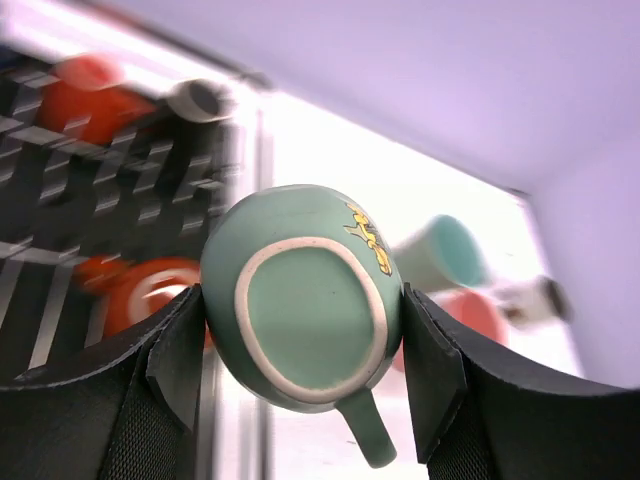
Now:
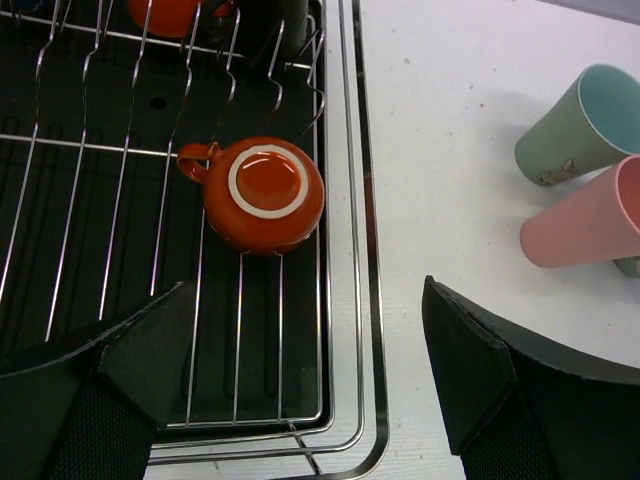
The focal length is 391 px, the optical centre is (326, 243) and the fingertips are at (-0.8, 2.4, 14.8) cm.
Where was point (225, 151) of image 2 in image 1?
[133, 271]
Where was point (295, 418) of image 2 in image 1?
out of view
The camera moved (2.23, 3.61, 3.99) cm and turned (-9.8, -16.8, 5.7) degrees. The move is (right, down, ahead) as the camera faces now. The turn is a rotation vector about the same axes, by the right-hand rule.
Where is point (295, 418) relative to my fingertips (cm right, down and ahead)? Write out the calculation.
Same point in image 1: out of view, so can't triangulate
Depth by eye ~ 28.7 cm
Right of the camera ~ -2.3 cm
Down from the camera ~ 13.0 cm
From the fingertips = (right, down, depth) - fingertips = (-2.3, 13.0, 28.7) - (-0.8, 2.4, 14.8) = (-1.5, 10.6, 13.9) cm
Between the fingers? no
